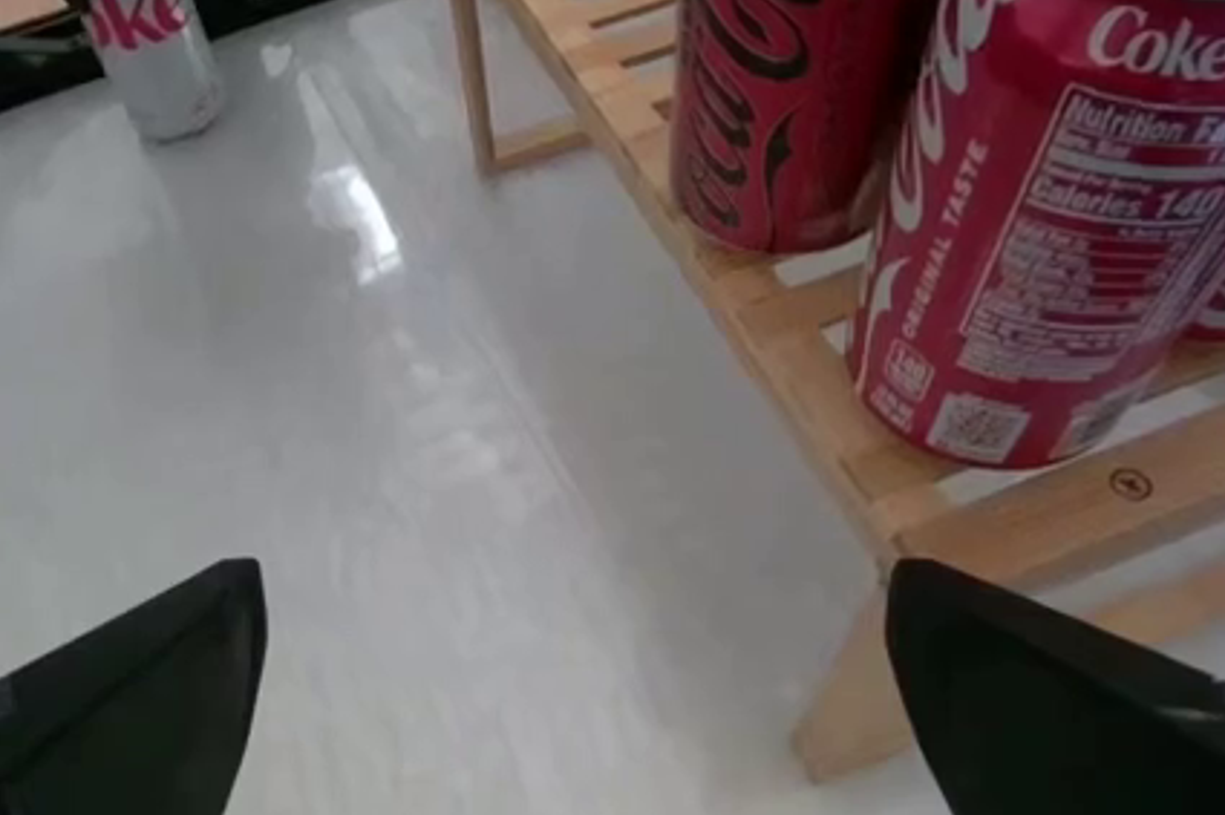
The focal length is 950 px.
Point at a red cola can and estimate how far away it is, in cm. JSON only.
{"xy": [1145, 67], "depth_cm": 13.5}
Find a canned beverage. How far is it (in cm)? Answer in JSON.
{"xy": [154, 50], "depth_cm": 56.9}
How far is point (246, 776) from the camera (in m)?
0.380
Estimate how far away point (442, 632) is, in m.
0.405
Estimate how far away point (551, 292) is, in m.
0.507
